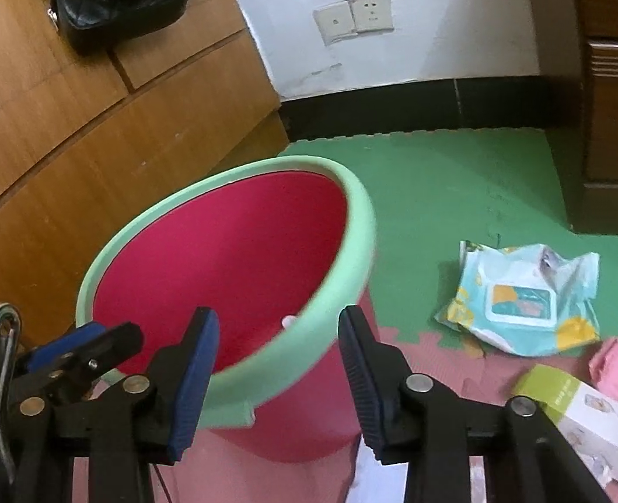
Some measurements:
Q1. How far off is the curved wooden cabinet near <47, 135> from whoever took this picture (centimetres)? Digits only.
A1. 39

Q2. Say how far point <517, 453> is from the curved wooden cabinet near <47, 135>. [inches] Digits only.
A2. 23

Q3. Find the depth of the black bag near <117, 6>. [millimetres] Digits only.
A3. 356

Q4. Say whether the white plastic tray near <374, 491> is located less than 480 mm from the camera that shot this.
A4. Yes.

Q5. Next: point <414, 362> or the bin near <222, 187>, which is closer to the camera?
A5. bin near <222, 187>

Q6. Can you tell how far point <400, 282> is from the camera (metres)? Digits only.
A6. 0.51

